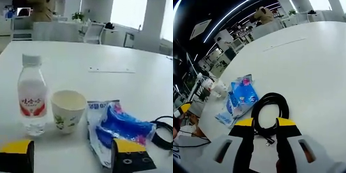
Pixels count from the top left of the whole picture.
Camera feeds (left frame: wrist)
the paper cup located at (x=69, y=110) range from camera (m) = 0.247
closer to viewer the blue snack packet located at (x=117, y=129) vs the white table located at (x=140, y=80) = blue snack packet
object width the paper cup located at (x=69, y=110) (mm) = 64
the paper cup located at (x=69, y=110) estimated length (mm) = 95
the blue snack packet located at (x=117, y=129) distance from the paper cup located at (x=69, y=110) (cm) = 13.2
